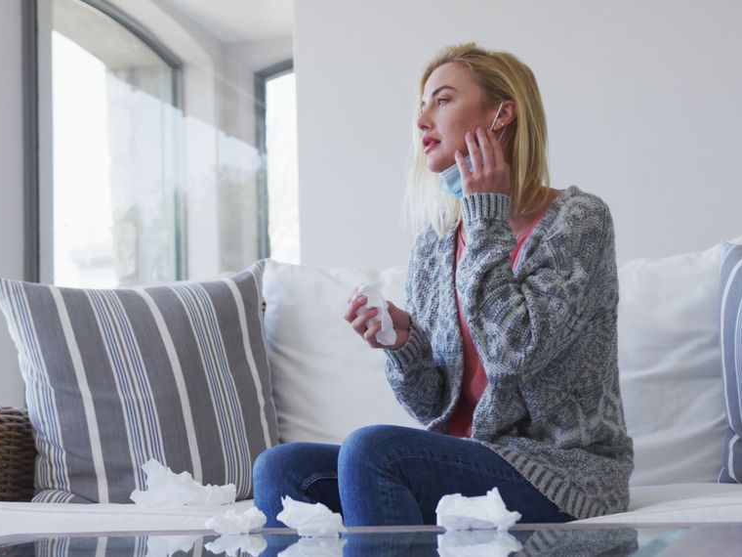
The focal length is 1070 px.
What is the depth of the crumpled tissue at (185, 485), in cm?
152.1
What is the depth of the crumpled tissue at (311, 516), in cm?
107.8
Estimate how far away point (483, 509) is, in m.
1.065
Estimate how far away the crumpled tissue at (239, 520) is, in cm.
112.3
